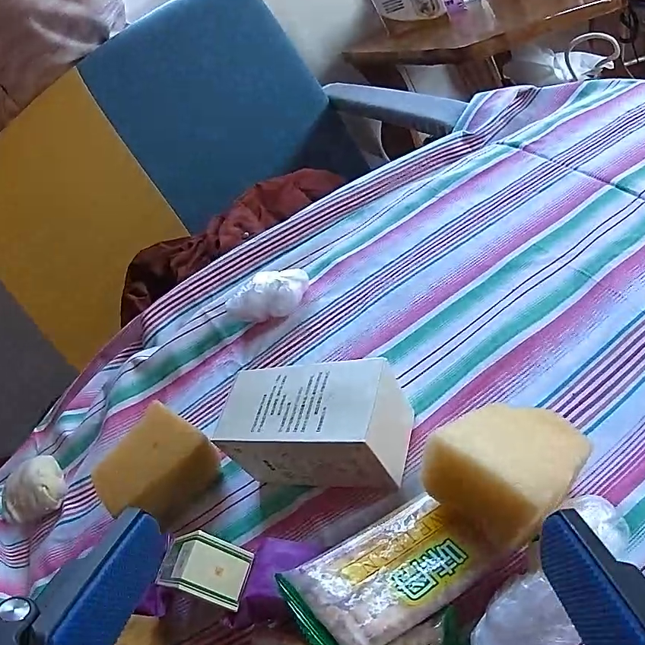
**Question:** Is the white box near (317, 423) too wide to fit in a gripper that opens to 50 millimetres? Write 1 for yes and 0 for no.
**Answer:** 1

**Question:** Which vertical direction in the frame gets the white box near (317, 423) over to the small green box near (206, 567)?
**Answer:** down

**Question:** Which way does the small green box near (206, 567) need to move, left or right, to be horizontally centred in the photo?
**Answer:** right

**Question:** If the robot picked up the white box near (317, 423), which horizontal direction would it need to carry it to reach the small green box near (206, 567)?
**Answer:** left

